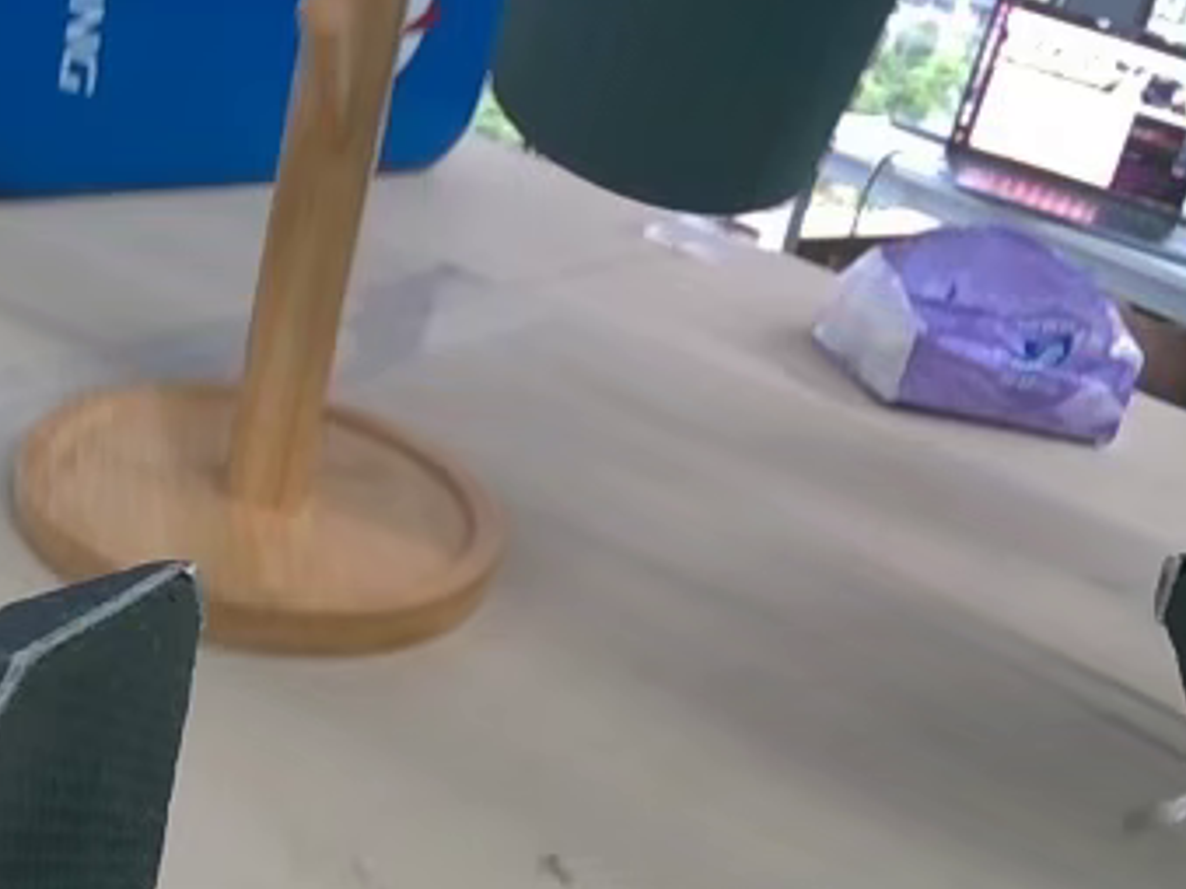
the purple pack broader than 17 cm
Write 1 for yes and 0 for no.
0

From this vantage point, how far off is the purple pack in centimeters? Tell me briefly.
Approximately 57.4 cm.

I'm curious how long the purple pack is. Give it in centimeters. Tell me briefly.
Estimated 13.6 cm.

